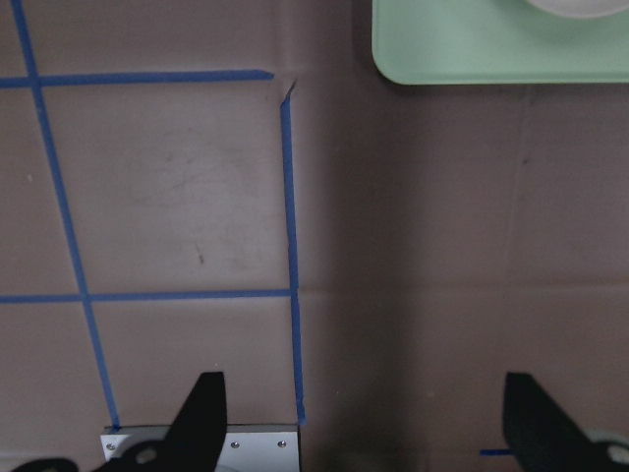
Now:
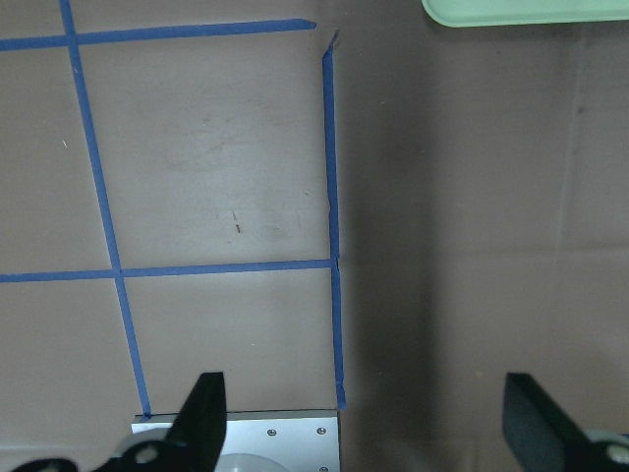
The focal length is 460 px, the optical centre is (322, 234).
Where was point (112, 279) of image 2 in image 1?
[80, 303]
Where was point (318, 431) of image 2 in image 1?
[279, 444]
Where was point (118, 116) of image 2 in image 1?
[82, 154]
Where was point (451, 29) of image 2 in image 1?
[403, 85]
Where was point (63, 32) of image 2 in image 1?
[25, 74]
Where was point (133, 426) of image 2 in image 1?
[102, 437]
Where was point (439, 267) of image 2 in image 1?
[392, 299]
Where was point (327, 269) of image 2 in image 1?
[287, 298]
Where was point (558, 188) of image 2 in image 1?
[504, 229]
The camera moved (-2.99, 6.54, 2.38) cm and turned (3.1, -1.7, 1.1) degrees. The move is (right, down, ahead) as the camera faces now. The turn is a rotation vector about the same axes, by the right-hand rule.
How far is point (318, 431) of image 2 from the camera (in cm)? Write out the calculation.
Match in image 1: (279, 444)
Lens distortion: small
Without the rotation = (279, 444) rotated by (-3.1, 1.7, -1.1) degrees = (296, 475)
Disparity in y = 475 - 431 = 44 px
Pixels from centre = 475 - 234 = 241 px
Depth = (focal length × move down - pixels from centre × move ahead) / disparity = (460 × 6.54 - 241 × 2.38) / 44 = (3008.4 - 573.58) / 44 = 2434.82 / 44 = 55.3 cm
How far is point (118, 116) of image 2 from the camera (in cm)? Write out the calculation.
Match in image 1: (82, 154)
Lens distortion: small
Without the rotation = (82, 154) rotated by (-3.1, 1.7, -1.1) degrees = (100, 185)
Disparity in y = 185 - 116 = 69 px
Pixels from centre = 185 - 234 = -49 px
Depth = (focal length × move down - pixels from centre × move ahead) / disparity = (460 × 6.54 - (-49) × 2.38) / 69 = (3008.4 - (-116.62)) / 69 = 3125.02 / 69 = 45.3 cm
